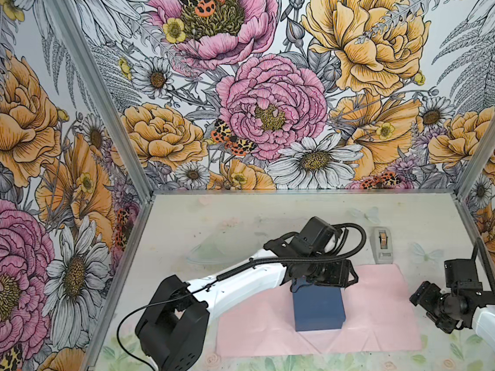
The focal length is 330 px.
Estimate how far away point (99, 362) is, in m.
0.851
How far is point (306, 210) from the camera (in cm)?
121.2
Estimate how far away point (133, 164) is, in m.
1.156
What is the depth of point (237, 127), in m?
1.084
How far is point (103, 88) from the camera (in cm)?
95.8
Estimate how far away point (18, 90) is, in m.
0.688
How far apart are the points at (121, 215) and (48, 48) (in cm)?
51.4
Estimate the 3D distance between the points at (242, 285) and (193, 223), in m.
0.705
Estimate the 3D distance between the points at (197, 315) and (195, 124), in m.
0.776
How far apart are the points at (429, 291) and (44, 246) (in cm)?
91.0
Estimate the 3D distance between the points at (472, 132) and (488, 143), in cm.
6.7
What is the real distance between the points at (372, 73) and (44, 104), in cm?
83.9
